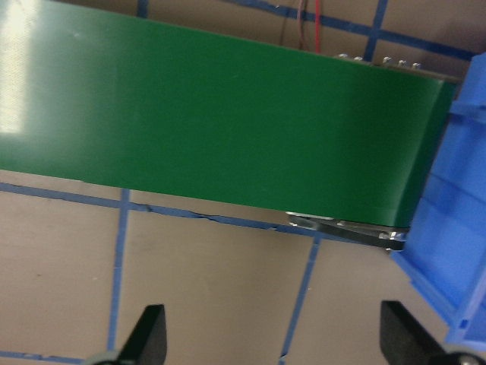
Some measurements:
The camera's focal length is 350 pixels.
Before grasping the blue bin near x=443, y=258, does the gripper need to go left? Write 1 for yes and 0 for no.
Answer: 0
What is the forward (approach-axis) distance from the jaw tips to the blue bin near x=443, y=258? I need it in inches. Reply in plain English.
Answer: Ignoring sideways offset, the blue bin near x=443, y=258 is ahead of the fingertips along the gripper's axis by 8.4 inches.
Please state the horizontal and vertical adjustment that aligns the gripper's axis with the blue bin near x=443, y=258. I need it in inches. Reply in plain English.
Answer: The in-plane displacement from the gripper axis to the blue bin near x=443, y=258 amounts to 7.9 inches right and 1.8 inches down.
